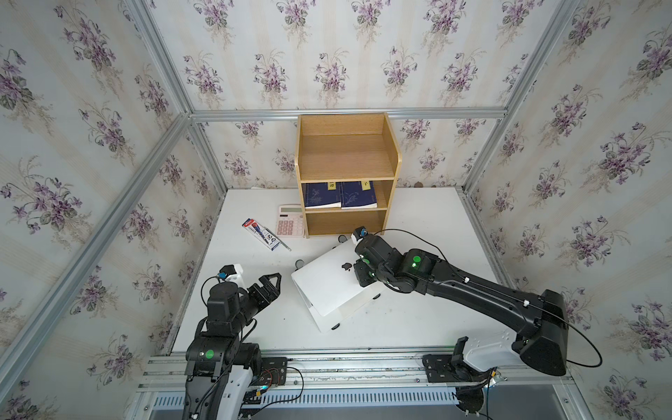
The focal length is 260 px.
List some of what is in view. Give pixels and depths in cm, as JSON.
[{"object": "wooden shelf unit", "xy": [363, 148], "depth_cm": 91.5}]
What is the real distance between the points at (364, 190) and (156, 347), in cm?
85.5
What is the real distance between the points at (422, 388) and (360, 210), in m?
0.57
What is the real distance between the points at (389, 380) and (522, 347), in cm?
41.3
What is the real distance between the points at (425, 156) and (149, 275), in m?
1.13
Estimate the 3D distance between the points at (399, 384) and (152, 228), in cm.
87.8
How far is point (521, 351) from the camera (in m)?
0.46
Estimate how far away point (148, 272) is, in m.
0.78
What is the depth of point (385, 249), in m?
0.56
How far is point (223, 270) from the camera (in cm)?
65.1
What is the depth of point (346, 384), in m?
0.73
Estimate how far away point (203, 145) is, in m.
1.04
